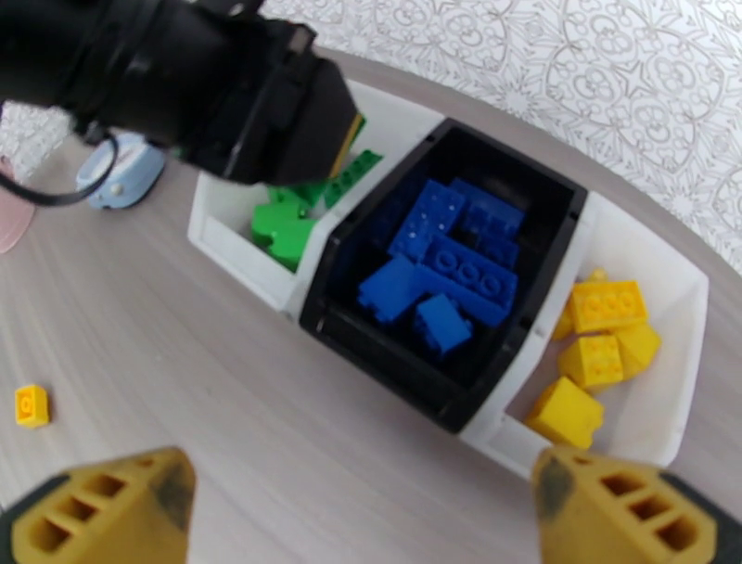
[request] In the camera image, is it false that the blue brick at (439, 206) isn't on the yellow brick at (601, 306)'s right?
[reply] no
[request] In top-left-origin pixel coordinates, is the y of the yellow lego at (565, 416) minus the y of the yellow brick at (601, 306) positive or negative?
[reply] positive
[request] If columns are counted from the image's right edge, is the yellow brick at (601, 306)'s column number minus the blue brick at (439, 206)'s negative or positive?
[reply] negative
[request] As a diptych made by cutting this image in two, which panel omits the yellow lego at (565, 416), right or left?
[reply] left
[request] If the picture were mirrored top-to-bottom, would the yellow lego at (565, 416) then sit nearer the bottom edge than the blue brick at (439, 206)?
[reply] no
